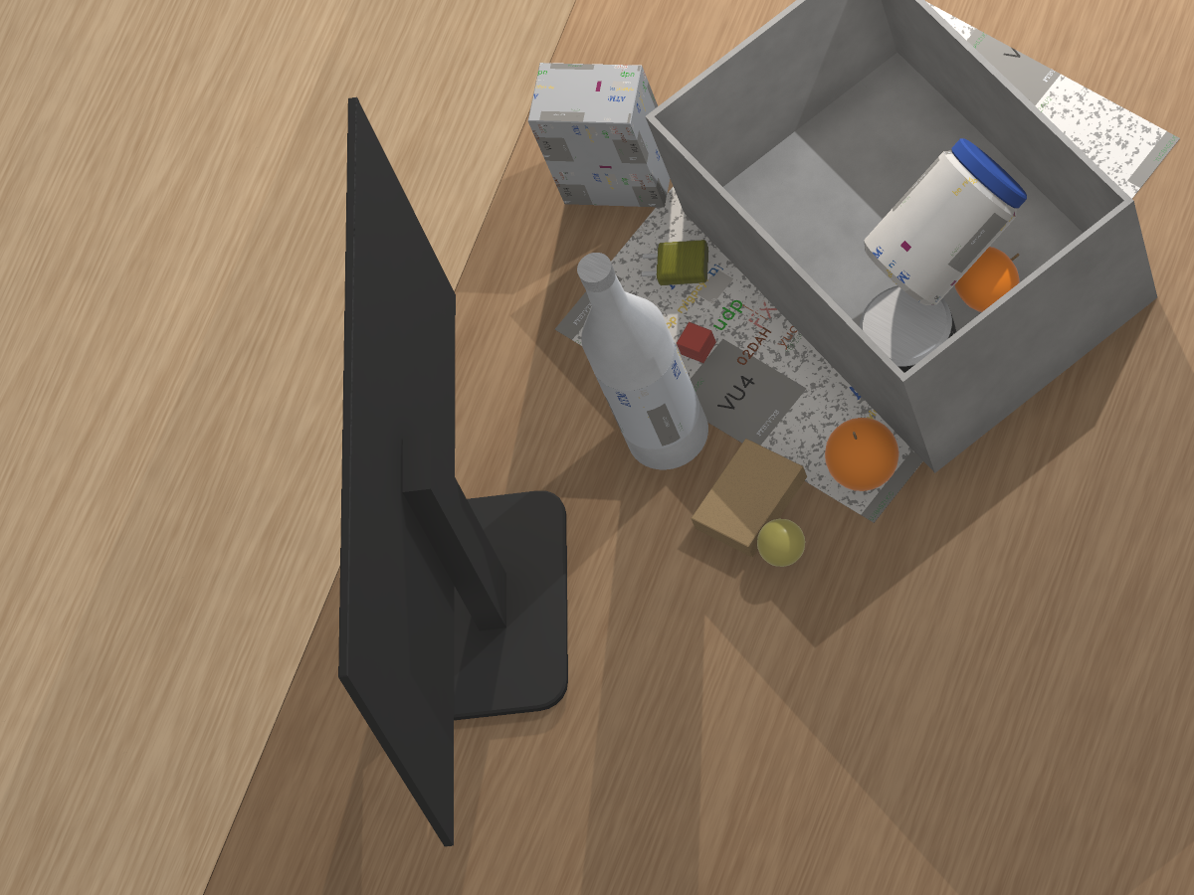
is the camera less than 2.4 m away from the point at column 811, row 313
No
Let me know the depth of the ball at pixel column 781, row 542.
4.23 m
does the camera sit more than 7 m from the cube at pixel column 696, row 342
No
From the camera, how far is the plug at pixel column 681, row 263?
4.42 m
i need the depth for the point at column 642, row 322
4.16 m
